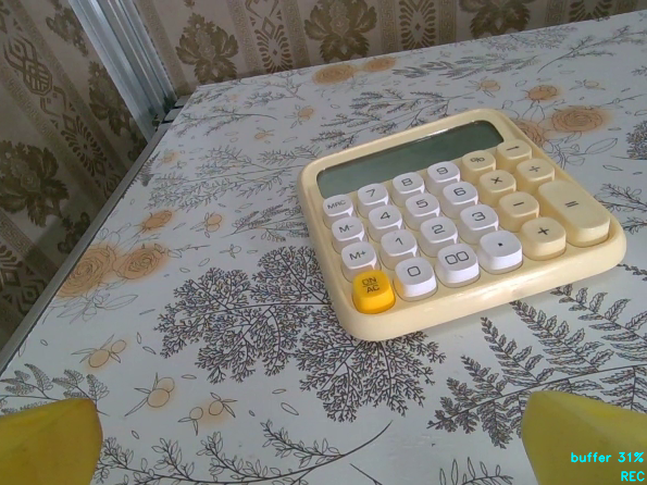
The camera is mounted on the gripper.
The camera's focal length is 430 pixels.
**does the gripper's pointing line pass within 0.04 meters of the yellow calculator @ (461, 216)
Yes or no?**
No.

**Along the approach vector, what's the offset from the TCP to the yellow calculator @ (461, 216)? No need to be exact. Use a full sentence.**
The forward distance from the fingertips along the gripper's pointing direction to the yellow calculator @ (461, 216) is 0.11 meters.

